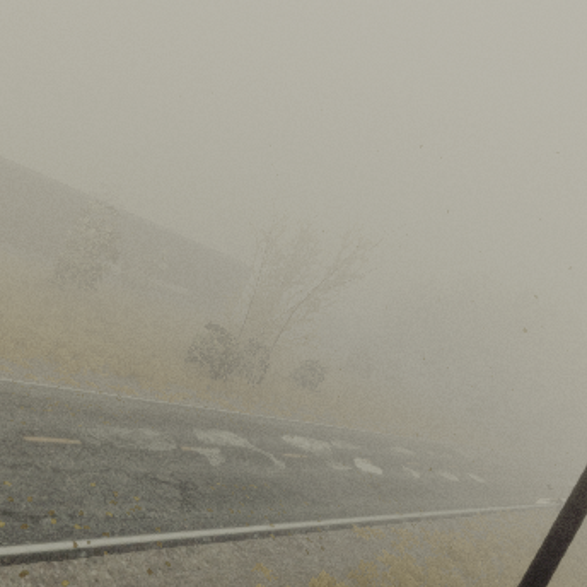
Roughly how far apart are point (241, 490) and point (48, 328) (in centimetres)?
1122

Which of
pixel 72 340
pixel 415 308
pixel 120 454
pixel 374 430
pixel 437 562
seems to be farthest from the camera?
pixel 415 308

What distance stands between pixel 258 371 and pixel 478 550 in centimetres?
1328

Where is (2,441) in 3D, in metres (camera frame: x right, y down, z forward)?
(-6.75, 3.39, 12.56)

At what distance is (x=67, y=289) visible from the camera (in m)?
31.9

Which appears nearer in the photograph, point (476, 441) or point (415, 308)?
point (476, 441)

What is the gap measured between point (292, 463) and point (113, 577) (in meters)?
10.6

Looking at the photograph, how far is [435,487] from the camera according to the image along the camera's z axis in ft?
88.6

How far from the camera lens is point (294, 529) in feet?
52.0

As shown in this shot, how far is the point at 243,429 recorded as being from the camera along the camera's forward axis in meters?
21.8

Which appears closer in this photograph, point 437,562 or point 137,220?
point 437,562

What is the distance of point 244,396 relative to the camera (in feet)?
88.1

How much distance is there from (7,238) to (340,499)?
1078 inches

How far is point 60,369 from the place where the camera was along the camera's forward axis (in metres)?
19.2

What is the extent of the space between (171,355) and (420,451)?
15.8 meters

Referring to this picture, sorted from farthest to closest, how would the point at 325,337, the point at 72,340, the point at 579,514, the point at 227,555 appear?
the point at 325,337 > the point at 72,340 > the point at 227,555 > the point at 579,514

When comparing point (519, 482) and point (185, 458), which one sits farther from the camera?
point (519, 482)

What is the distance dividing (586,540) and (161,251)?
33000 millimetres
